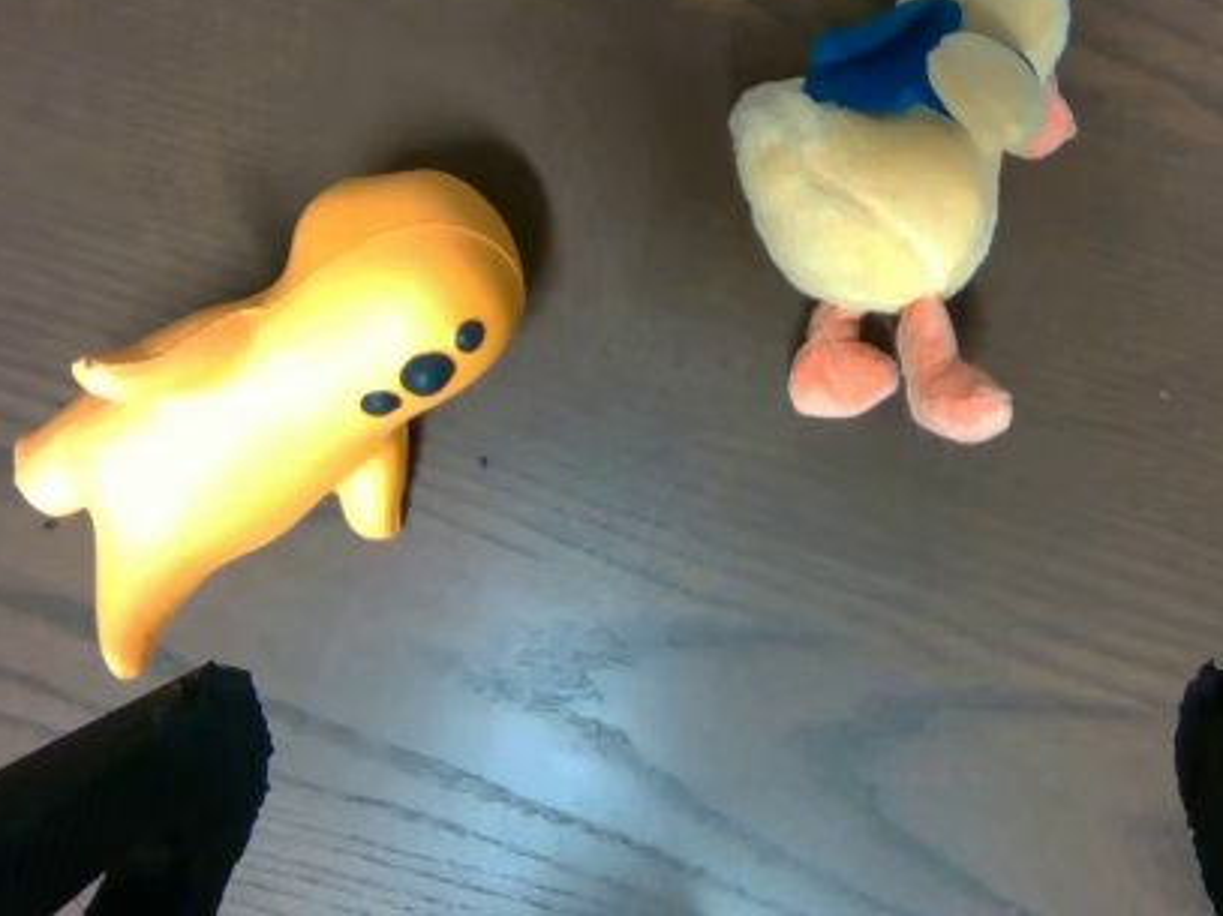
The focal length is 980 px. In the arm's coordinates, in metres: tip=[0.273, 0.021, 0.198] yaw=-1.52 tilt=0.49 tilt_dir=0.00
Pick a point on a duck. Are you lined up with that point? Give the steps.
Duck: pixel (911, 121)
Going straight down, the gripper lands at: (687, 506)
Offset right in the picture ≈ 0.055 m
Offset up in the picture ≈ 0.103 m
Picture right, in the arm's axes = (cos(yaw), sin(yaw)) = (cos(-1.52), sin(-1.52)) = (0.051, -0.999)
Picture up, in the arm's axes = (-sin(yaw), cos(yaw)) = (0.999, 0.051)
Move = offset right · picture right + offset up · picture up = 0.055 · (0.051, -0.999) + 0.103 · (0.999, 0.051) = (0.106, -0.050) m
New position = tip + move = (0.273, 0.021) + (0.106, -0.050) = (0.379, -0.029) m
Distance to move = √(0.106² + (-0.050)²) = 0.117 m
Lined up (within 0.02 m)? 0.117 ≥ 0.02, so no
